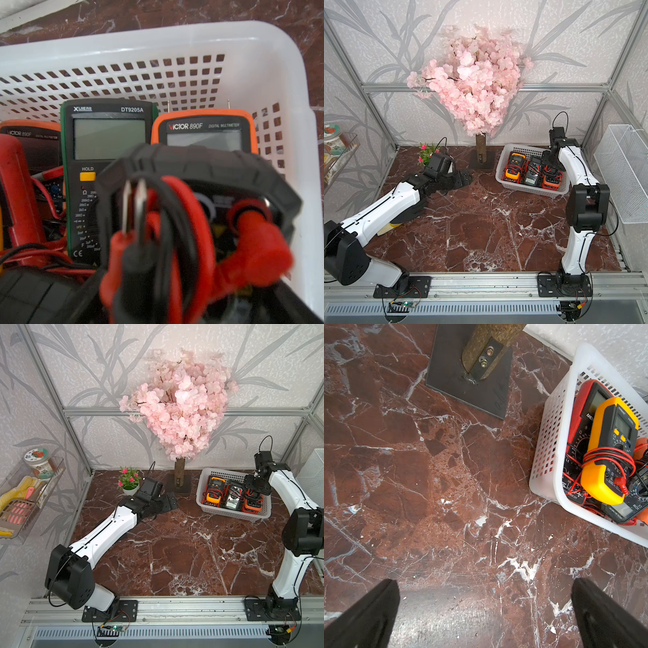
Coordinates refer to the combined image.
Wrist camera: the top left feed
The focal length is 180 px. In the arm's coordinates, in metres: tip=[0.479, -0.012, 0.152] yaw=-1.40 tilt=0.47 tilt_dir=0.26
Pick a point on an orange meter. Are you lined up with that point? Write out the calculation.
Orange meter: at (205, 126)
Where the gripper would land: (188, 205)
Offset right in the picture: about 0.014 m
Offset up in the picture: about 0.076 m
Picture right, in the arm's axes = (cos(yaw), sin(yaw)) = (cos(-1.40), sin(-1.40)) = (0.170, -0.985)
Picture up, in the arm's axes = (-sin(yaw), cos(yaw)) = (0.985, 0.170)
Move = offset right * picture right + offset up * picture up = 0.014 * (0.170, -0.985) + 0.076 * (0.985, 0.170) = (0.077, -0.001) m
Goal = tip + move = (0.479, -0.012) + (0.077, -0.001) = (0.556, -0.013) m
Distance to move = sqrt(0.077^2 + (-0.001)^2) = 0.077 m
Lined up (within 0.02 m)? 0.077 >= 0.02, so no
